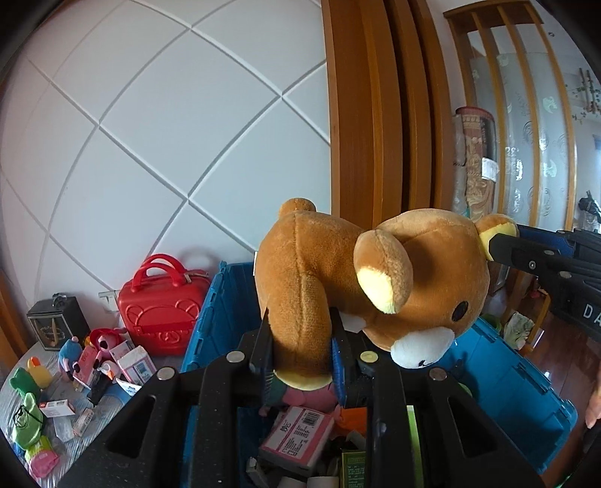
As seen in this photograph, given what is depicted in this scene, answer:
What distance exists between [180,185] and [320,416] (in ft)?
2.196

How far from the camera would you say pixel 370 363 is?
73 mm

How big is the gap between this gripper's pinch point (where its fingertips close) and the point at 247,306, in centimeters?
43.3

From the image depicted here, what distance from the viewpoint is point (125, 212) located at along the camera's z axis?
21.70 inches

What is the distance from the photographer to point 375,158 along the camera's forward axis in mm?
623

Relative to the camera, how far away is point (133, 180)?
1.745 ft

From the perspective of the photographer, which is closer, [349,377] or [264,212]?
[349,377]

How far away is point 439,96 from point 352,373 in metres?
0.936

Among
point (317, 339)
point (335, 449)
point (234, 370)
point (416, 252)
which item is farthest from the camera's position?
point (335, 449)

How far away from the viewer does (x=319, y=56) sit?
1.850 feet

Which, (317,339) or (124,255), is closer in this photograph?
(317,339)

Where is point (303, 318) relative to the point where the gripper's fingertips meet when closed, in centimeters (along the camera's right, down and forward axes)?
(0.2, -0.8, -3.8)

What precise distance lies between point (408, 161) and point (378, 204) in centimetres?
19.1

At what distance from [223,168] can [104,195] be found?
0.401 metres

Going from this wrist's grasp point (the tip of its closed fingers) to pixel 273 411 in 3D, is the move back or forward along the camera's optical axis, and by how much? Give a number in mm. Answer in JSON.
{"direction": "forward", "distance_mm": 258}

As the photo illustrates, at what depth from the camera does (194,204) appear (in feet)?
2.039

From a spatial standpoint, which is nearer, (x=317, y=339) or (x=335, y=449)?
(x=317, y=339)

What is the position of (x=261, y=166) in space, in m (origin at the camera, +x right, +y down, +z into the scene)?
(-0.113, -0.260, 0.648)

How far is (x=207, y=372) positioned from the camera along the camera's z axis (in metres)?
0.065

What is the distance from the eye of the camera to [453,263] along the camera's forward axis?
0.107m

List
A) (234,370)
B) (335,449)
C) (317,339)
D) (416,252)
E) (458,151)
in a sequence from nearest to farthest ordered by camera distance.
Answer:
(234,370) < (317,339) < (416,252) < (335,449) < (458,151)

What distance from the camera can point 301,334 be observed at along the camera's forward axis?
0.294 ft

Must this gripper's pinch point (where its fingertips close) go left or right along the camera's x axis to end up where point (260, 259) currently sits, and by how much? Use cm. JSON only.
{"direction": "left", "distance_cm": 2.0}

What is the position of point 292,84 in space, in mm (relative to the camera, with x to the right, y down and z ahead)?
(-21, -531, 583)

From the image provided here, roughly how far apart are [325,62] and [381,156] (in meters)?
0.394

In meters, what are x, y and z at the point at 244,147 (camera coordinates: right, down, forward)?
(-0.162, -0.311, 0.614)

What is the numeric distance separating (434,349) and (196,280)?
581 millimetres
